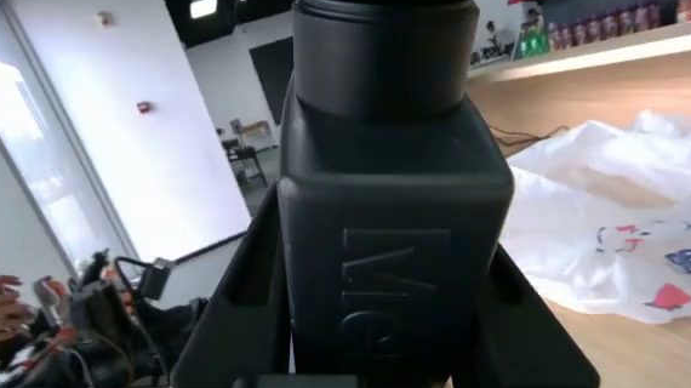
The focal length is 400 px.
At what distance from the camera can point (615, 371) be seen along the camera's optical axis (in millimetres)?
325

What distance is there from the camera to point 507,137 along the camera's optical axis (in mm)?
944

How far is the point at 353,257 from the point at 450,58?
36 millimetres

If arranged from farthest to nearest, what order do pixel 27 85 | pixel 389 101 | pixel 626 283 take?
pixel 27 85 > pixel 626 283 > pixel 389 101

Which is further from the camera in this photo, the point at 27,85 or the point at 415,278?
the point at 27,85

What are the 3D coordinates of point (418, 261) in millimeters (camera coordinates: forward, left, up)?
(66, -12, -11)

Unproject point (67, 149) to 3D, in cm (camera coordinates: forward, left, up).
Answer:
(270.0, 195.5, 31.1)

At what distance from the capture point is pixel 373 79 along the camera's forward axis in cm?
6.3

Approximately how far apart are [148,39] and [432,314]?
129.87 inches

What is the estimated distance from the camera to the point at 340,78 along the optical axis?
0.065 metres

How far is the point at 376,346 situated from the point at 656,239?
356 mm

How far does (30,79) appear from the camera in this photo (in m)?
2.594

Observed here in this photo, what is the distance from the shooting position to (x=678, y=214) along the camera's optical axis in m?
0.332

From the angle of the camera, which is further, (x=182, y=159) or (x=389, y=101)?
(x=182, y=159)

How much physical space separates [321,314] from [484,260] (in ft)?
0.101

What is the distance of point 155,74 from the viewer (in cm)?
284.9

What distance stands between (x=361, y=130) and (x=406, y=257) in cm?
2.2

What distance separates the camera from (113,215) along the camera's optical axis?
282.4 cm

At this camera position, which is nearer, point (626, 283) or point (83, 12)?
point (626, 283)

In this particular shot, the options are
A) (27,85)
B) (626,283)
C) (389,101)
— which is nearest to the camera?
(389,101)

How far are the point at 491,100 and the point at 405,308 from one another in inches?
38.30

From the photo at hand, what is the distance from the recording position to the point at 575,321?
1.213ft

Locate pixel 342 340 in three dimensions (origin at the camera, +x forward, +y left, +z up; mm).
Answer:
(78, 1, -29)
